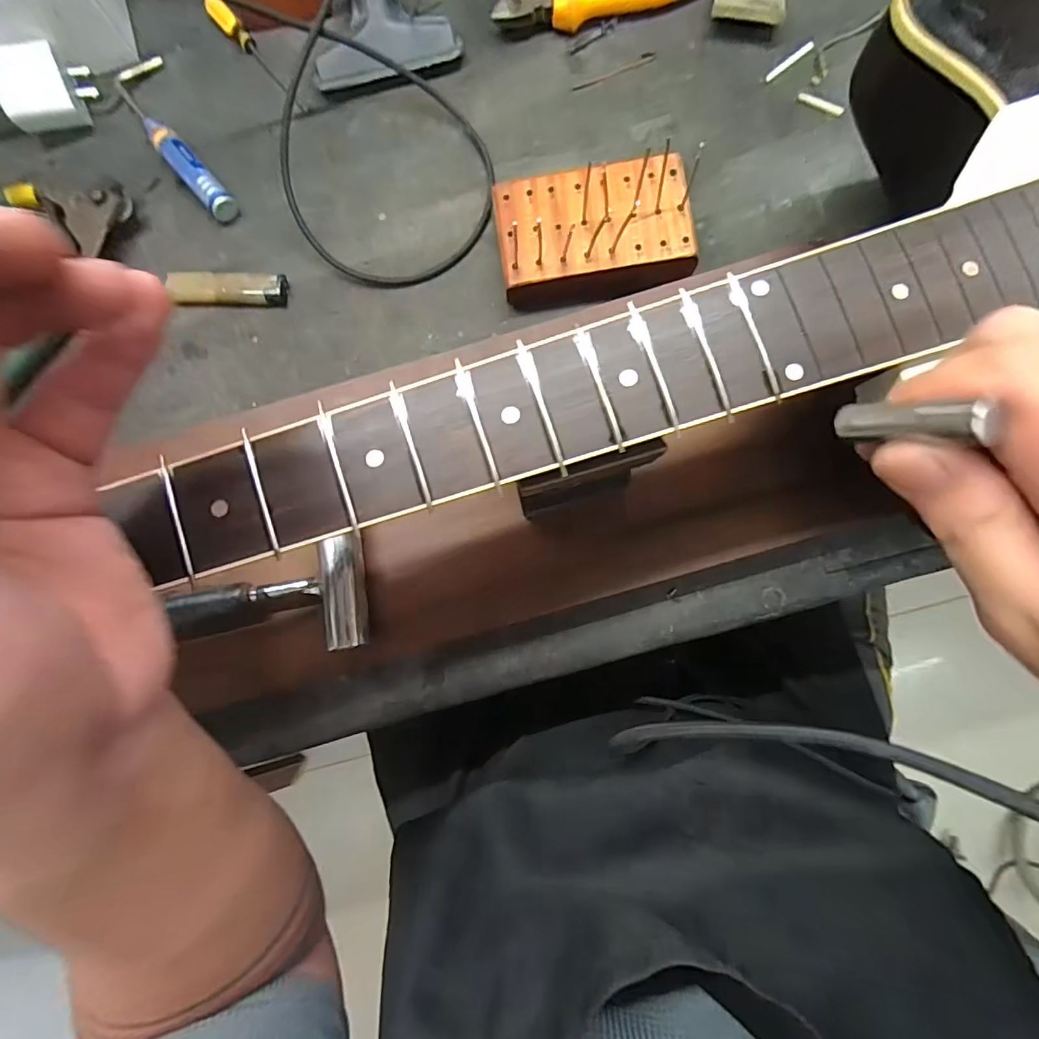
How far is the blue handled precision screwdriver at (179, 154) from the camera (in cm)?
35.9
